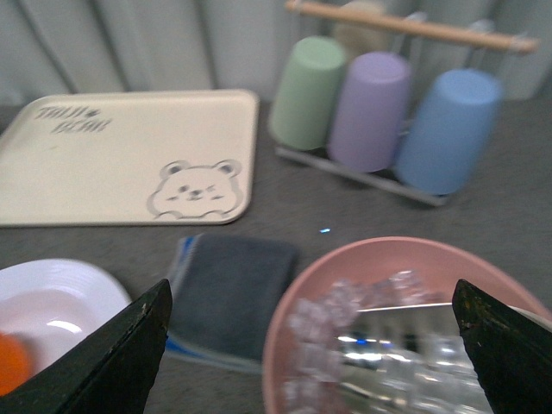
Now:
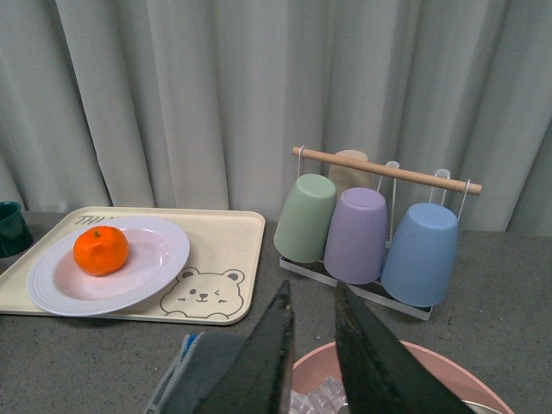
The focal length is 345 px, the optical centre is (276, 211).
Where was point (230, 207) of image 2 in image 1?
[215, 84]
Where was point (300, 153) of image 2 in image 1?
[295, 7]
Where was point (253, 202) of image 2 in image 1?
[241, 76]
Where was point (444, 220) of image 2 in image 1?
[483, 92]
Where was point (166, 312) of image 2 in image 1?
[158, 214]
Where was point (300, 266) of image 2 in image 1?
[301, 153]
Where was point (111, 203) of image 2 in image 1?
[73, 90]
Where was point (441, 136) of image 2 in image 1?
out of view
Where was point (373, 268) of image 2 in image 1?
[389, 153]
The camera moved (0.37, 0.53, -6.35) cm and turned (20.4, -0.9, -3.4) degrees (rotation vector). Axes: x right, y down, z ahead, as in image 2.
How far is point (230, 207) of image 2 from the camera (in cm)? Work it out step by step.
Match in image 1: (215, 84)
Lens distortion: small
Corrected for the turn = (215, 84) rotated by (-20.4, 0.9, 3.4) degrees = (228, 209)
Shift in x = 228 − 230 = -2 px, too small to triangulate
Depth ≈ 67.9 cm
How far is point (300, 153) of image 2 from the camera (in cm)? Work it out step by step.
Match in image 1: (295, 7)
Lens distortion: small
Corrected for the turn = (295, 7) rotated by (-20.4, 0.9, 3.4) degrees = (305, 150)
Shift in x = 305 − 300 = 5 px, too small to triangulate
Depth ≈ 50.8 cm
